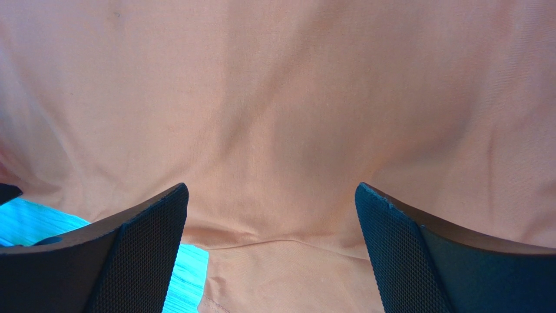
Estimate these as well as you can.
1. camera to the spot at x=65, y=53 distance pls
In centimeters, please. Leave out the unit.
27.2
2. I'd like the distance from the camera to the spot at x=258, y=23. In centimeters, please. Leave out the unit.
18.6
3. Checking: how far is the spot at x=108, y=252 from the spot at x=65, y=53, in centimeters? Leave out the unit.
28.0
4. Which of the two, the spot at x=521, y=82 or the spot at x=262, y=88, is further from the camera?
spot at x=262, y=88
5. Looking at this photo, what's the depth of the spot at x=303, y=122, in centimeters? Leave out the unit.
18.8
